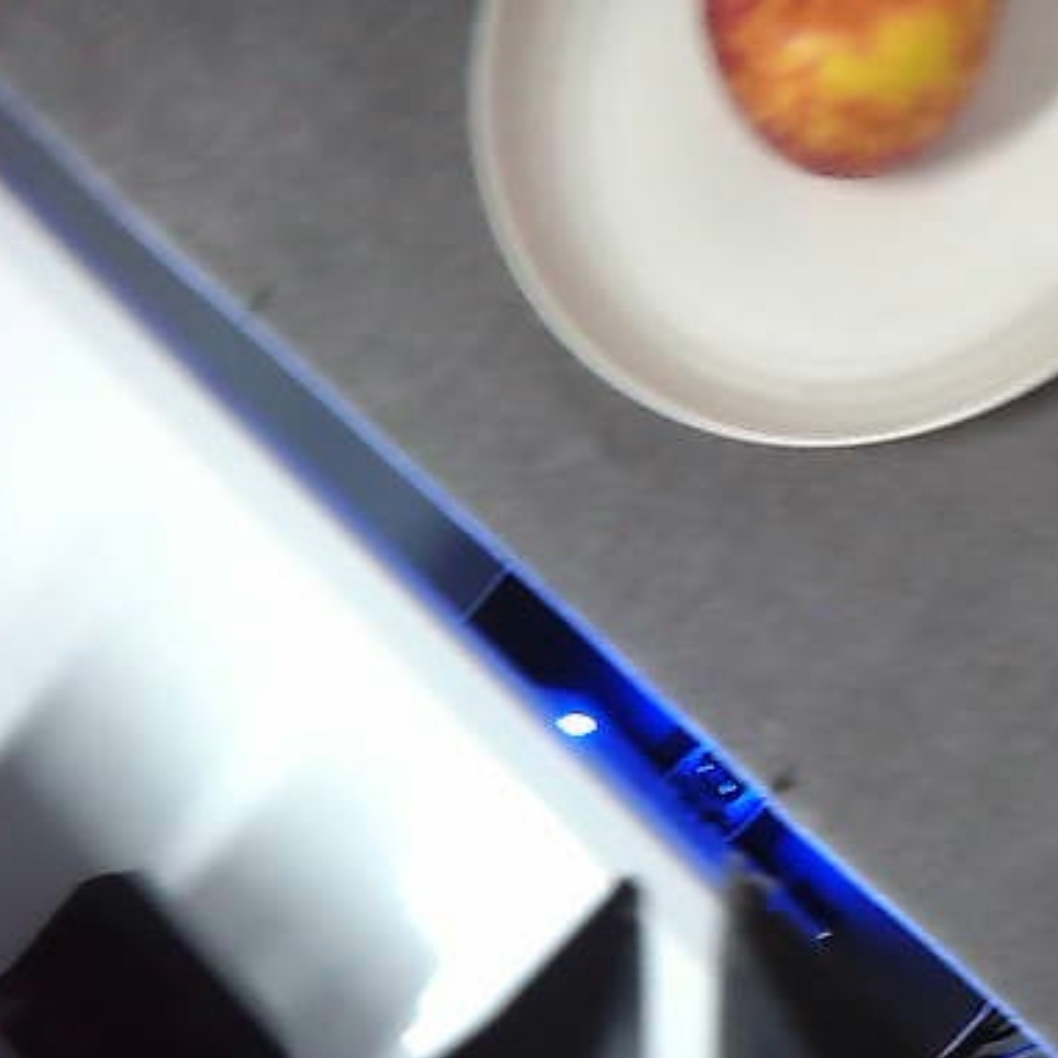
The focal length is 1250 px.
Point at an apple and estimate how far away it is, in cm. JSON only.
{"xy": [859, 62], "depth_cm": 27.9}
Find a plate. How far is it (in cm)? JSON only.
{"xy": [901, 309], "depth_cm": 33.2}
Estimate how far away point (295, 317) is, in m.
0.383
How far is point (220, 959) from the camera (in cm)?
38.8
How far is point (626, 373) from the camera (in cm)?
33.6
